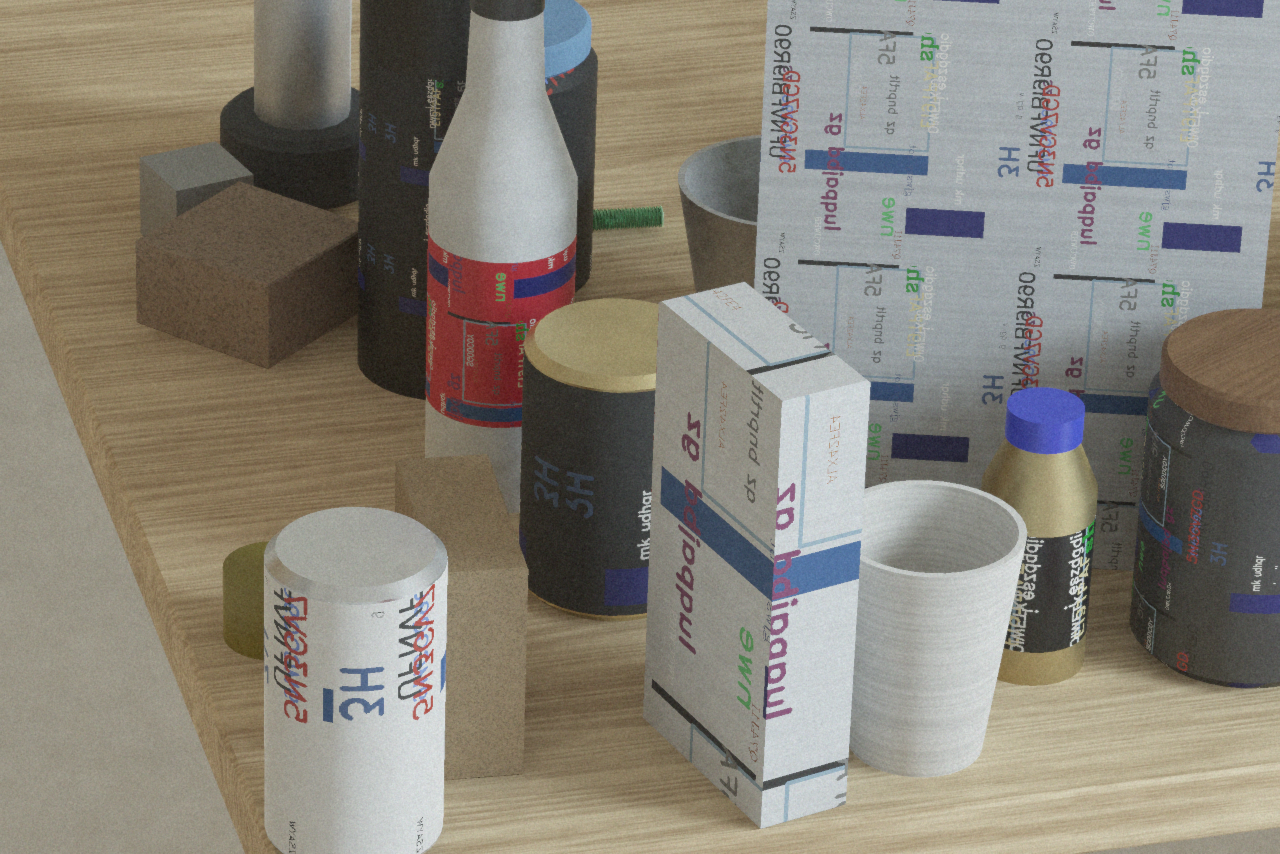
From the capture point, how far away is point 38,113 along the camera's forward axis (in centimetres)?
255.4

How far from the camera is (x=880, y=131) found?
2122 millimetres

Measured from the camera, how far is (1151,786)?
2070 mm

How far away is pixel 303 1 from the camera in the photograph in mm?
2436

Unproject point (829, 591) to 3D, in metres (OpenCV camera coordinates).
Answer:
(0.069, 0.060, 1.995)

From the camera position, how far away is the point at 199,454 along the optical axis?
227.0 centimetres

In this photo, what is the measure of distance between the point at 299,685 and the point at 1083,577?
0.335m

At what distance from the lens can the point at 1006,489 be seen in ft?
6.873

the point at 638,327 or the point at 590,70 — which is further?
the point at 590,70

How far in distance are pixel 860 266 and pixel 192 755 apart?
1.211 m

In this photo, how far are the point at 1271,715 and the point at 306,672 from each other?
0.399m

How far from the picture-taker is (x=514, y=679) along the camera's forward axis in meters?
2.037

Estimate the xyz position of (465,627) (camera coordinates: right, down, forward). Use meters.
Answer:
(-0.065, 0.074, 2.022)

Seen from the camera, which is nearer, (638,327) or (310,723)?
(310,723)

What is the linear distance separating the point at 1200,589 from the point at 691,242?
0.332m

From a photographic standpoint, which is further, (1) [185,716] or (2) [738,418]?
(1) [185,716]

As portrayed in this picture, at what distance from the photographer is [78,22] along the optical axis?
264.6cm
